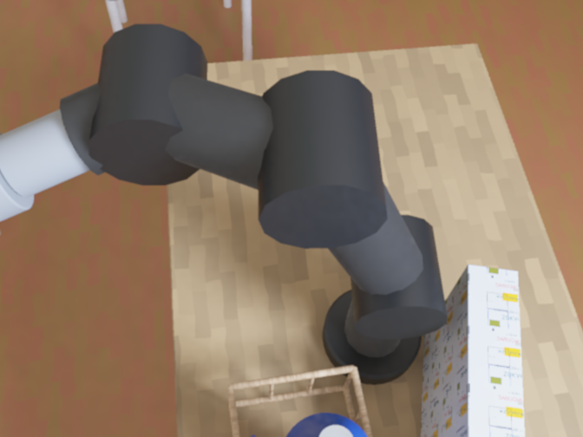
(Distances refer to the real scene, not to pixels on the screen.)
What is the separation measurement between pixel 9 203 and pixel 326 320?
456 mm

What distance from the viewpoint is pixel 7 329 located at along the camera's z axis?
174.7 centimetres

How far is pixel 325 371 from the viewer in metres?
0.788

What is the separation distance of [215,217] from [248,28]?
114.3cm

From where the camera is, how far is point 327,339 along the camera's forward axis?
87.1cm

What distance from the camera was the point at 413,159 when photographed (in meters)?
1.064

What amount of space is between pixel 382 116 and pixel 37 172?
26.19 inches

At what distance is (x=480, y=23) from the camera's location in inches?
94.26

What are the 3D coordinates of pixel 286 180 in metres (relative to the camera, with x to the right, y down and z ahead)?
(-0.004, -0.027, 0.475)

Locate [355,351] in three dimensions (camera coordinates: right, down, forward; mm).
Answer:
(83, 175, 862)

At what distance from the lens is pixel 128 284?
1826 millimetres

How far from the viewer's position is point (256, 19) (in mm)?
2363

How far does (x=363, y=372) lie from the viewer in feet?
2.785

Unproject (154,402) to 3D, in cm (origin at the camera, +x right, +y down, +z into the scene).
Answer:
(-35.0, 47.2, 166.7)

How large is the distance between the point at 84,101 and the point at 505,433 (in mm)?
497

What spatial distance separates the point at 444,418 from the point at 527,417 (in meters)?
0.194

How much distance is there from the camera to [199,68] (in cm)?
59.0

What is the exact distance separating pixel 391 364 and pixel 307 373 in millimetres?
131
